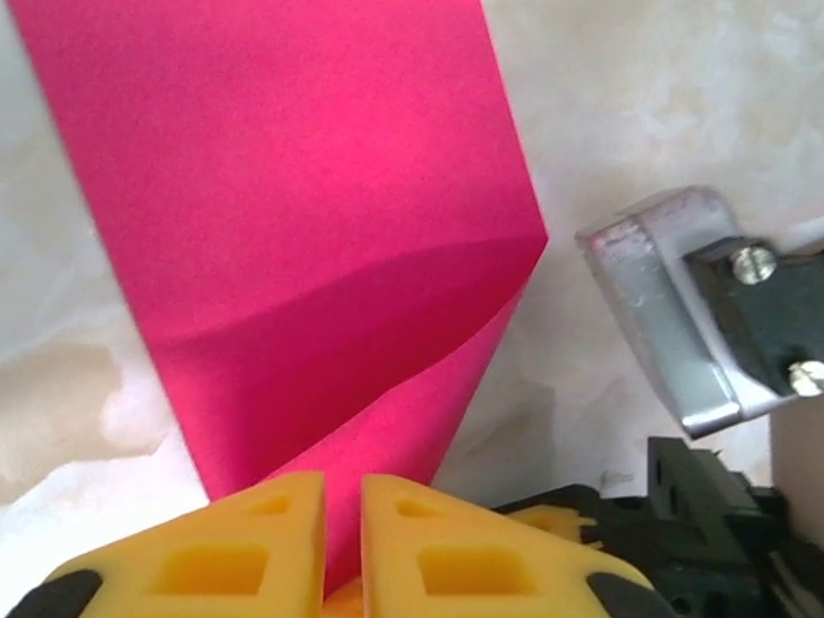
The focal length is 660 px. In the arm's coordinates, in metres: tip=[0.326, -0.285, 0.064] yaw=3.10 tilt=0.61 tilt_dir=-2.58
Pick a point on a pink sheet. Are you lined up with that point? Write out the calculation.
Pink sheet: pixel (257, 35)
Spot straight below the gripper: (227, 404)
Offset right in the picture ≈ 0.007 m
Offset up in the picture ≈ 0.075 m
Picture right, in the arm's axes = (cos(yaw), sin(yaw)) = (cos(3.10), sin(3.10)) = (-0.999, 0.042)
Picture up, in the arm's axes = (-sin(yaw), cos(yaw)) = (-0.042, -0.999)
Move = offset right × picture right + offset up × picture up = 0.007 × (-0.999, 0.042) + 0.075 × (-0.042, -0.999) = (-0.010, -0.075) m
Target = tip + move = (0.326, -0.285) + (-0.010, -0.075) = (0.316, -0.360) m
Distance to move = √((-0.010)² + (-0.075)²) = 0.076 m
Lined up (within 0.02 m)? 0.076 ≥ 0.02, so no
